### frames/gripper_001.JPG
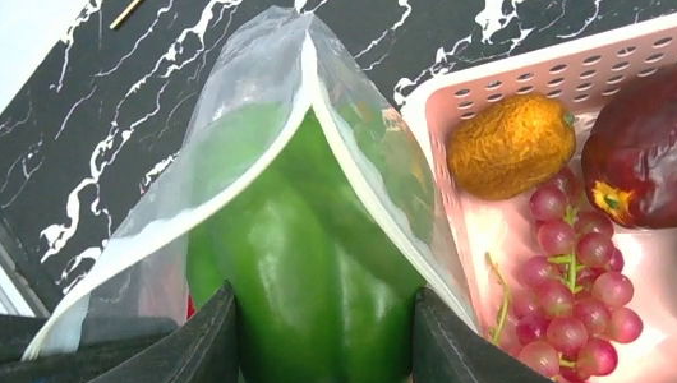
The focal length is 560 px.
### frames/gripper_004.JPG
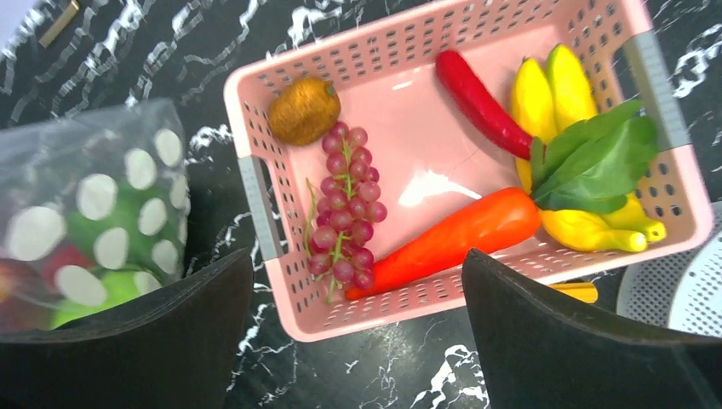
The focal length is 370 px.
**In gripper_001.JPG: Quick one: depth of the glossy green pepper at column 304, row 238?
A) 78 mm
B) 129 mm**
B

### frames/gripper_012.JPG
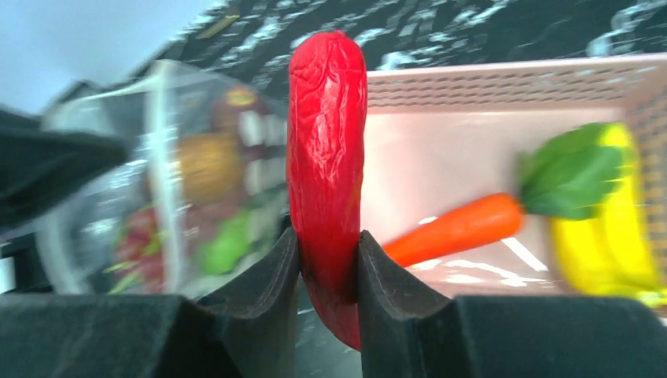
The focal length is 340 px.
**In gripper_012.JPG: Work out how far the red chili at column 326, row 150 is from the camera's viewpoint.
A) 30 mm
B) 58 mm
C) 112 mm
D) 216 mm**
C

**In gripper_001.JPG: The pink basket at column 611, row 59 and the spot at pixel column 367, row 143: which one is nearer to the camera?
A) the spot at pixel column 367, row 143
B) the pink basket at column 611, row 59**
A

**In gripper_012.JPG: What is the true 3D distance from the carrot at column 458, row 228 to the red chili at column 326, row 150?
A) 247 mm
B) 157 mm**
A

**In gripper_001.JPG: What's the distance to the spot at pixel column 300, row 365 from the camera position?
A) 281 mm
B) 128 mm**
B

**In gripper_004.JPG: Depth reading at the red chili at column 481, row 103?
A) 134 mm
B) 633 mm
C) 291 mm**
C

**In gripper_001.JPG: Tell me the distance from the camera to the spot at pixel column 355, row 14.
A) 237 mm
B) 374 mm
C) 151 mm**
B

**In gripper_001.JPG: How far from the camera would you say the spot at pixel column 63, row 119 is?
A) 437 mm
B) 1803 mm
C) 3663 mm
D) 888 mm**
A

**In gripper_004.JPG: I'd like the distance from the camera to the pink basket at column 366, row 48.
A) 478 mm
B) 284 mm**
B

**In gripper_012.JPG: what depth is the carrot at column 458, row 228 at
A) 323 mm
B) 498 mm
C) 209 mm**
A

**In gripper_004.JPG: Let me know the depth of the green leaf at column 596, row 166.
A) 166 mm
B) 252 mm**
B

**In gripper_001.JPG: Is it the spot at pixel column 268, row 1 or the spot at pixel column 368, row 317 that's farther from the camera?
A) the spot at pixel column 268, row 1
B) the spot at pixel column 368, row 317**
A

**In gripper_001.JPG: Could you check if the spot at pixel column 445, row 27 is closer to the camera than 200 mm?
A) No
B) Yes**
A

